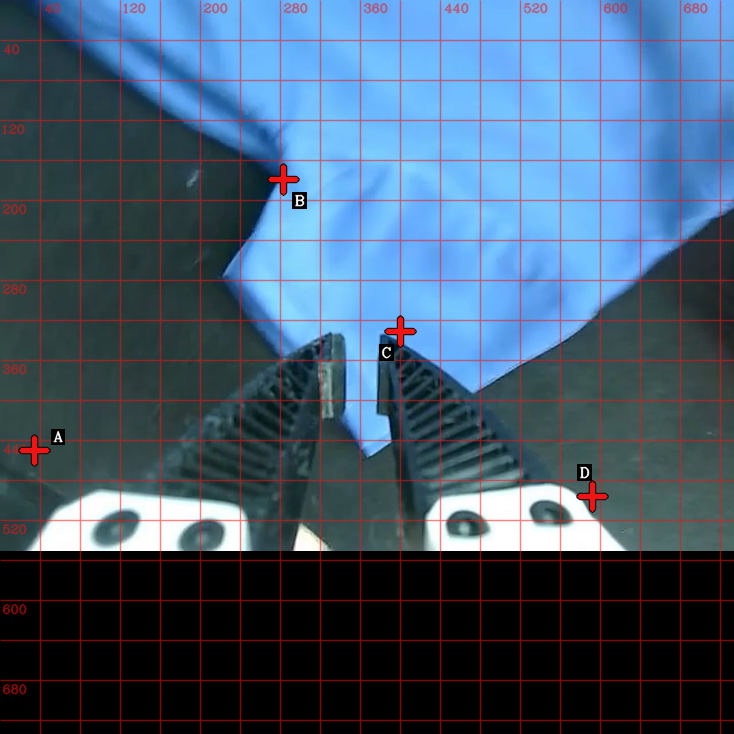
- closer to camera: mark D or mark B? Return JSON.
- {"result": "mark B"}
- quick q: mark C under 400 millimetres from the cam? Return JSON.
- {"result": true}
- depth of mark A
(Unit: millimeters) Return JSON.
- {"result_mm": 234}
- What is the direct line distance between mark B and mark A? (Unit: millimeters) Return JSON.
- {"result_mm": 167}
